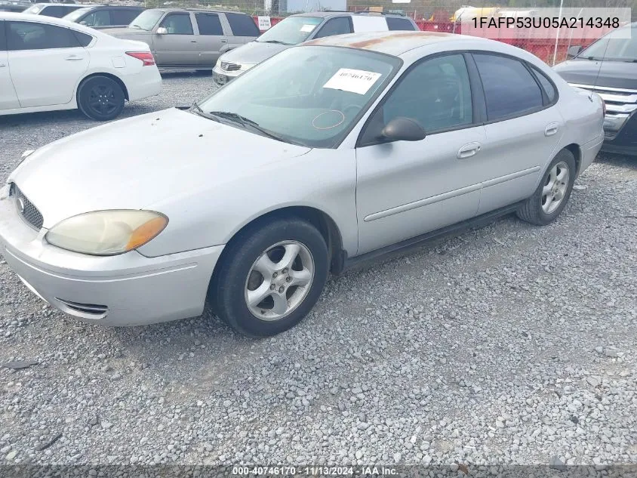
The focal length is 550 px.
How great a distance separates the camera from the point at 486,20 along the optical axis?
787 inches

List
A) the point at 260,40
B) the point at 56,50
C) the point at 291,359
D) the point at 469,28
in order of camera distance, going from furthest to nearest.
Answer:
the point at 469,28 > the point at 260,40 > the point at 56,50 > the point at 291,359

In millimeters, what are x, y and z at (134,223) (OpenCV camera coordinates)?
(-861, -74, 2557)

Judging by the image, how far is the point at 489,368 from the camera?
297 cm

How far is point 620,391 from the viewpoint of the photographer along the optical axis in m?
2.82

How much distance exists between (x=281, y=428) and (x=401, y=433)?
55 cm

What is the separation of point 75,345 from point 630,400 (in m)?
2.92

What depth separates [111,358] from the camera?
9.56 feet

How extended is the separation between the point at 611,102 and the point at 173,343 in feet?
19.9

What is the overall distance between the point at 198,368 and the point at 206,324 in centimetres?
40

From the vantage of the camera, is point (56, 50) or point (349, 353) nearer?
point (349, 353)

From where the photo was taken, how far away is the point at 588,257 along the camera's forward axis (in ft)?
14.1

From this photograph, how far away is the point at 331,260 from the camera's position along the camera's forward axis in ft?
11.2

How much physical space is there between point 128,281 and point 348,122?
61.0 inches

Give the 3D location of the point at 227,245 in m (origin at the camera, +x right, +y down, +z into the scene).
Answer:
(-0.47, 0.03, 2.80)

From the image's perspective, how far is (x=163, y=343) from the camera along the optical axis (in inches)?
120

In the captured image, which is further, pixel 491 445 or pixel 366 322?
pixel 366 322

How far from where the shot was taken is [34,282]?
270 centimetres

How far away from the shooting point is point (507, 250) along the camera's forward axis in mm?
4370

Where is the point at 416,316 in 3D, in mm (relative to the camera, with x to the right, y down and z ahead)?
(616, 481, 3414)

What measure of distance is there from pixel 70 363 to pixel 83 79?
245 inches

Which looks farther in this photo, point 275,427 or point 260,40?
point 260,40

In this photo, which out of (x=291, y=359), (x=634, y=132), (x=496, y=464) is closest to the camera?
(x=496, y=464)
